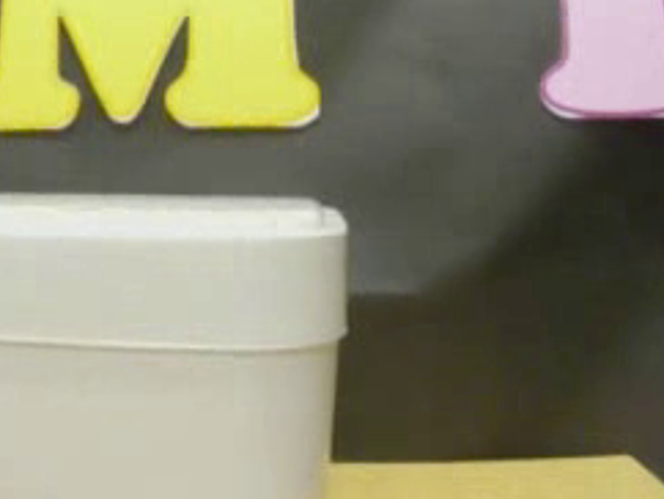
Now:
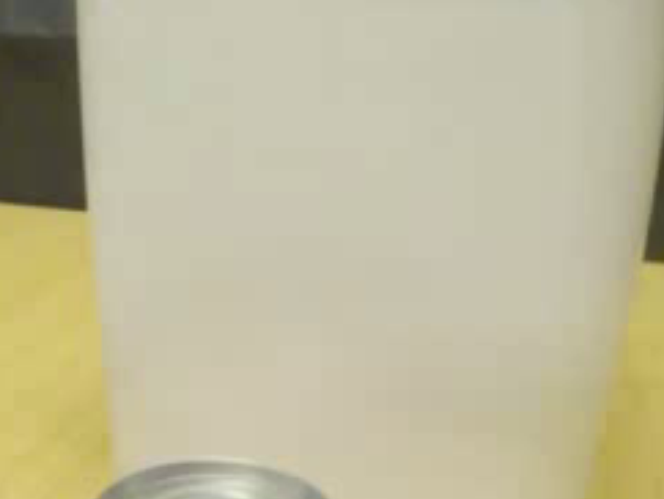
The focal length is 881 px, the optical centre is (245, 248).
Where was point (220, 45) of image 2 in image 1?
out of view
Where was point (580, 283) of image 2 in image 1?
out of view
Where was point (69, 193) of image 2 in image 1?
out of view
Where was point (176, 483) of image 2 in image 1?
out of view
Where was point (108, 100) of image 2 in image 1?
out of view
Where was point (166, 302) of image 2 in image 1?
out of view
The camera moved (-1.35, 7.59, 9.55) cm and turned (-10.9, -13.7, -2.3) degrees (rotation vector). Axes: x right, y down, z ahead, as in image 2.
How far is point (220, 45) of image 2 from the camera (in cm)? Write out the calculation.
Same point in image 1: out of view, so can't triangulate
Depth by eye ≈ 25.8 cm
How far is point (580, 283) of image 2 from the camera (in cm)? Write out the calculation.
Same point in image 1: out of view, so can't triangulate
Depth by eye ≈ 25.1 cm
